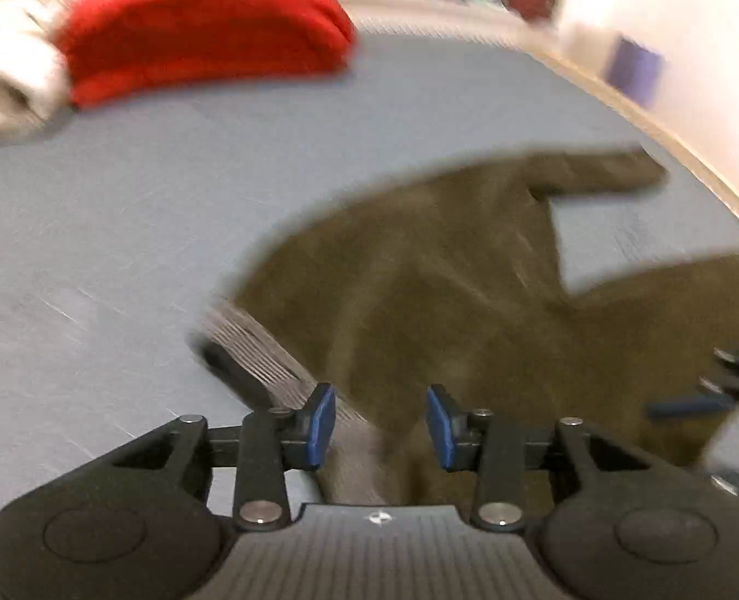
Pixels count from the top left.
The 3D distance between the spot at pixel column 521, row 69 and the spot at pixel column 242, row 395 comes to 1.210 metres.
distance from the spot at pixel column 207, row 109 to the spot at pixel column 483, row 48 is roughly 0.992 metres
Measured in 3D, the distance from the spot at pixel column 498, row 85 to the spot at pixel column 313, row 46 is 0.477 metres.
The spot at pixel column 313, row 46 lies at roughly 0.637 metres from the camera.
